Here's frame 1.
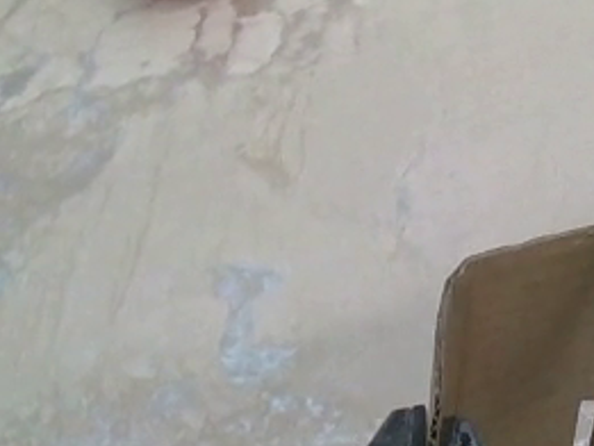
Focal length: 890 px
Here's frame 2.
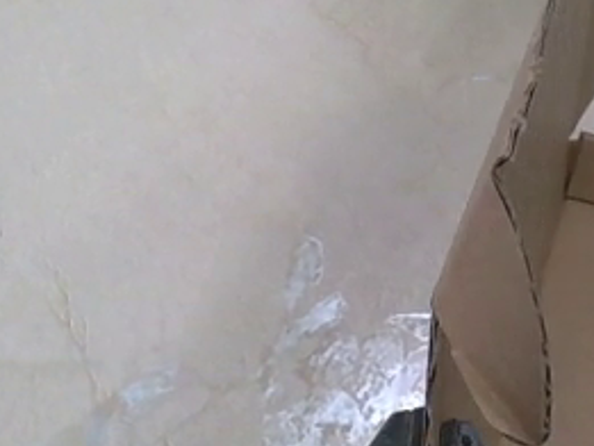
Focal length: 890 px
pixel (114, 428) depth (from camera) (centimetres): 34.9
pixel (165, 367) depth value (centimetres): 35.6
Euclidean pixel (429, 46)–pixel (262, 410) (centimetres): 17.7
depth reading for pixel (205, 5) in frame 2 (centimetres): 42.3
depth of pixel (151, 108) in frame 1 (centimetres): 46.6
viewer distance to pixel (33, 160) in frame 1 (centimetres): 46.1
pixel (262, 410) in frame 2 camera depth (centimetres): 34.5
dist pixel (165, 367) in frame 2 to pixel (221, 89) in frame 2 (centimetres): 12.4
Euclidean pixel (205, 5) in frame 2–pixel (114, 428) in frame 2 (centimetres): 19.2
